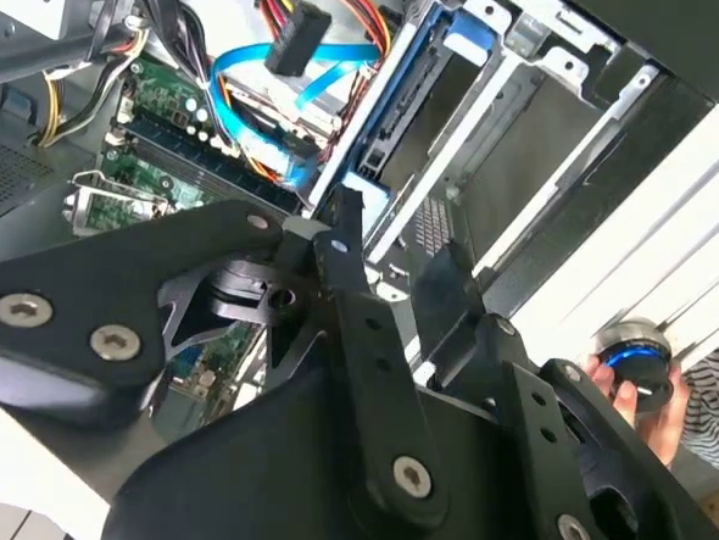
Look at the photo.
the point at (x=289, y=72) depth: 16.6 cm
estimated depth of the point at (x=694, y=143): 33.9 cm
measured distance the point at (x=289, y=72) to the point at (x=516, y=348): 11.8 cm
